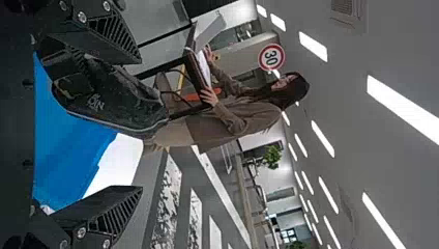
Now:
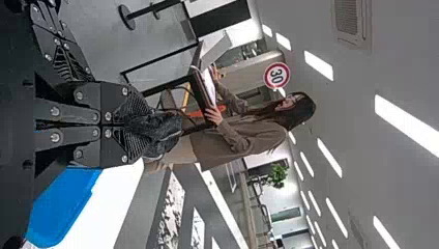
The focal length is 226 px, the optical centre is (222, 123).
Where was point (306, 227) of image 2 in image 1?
[300, 206]
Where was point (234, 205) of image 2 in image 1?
[230, 186]
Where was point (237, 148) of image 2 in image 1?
[234, 129]
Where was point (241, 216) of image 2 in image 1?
[237, 196]
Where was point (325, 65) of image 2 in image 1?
[319, 46]
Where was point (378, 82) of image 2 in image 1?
[370, 63]
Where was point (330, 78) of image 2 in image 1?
[324, 59]
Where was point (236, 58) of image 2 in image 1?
[230, 40]
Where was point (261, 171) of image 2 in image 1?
[256, 153]
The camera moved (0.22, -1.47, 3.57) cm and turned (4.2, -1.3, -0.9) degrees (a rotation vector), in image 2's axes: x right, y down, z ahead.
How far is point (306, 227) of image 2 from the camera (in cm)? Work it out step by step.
Match in image 1: (300, 206)
Lens distortion: small
Corrected for the turn = (300, 206) rotated by (-4.2, 1.3, 0.9) degrees = (307, 227)
Disparity in x = 307 - 306 = 1 px, too small to triangulate
Depth: about 823.5 cm
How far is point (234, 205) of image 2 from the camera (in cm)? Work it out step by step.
Match in image 1: (230, 186)
Lens distortion: small
Corrected for the turn = (230, 186) rotated by (-4.2, 1.3, 0.9) degrees = (234, 204)
Disparity in y = 204 - 205 = -1 px, too small to triangulate
Depth: about 600.4 cm
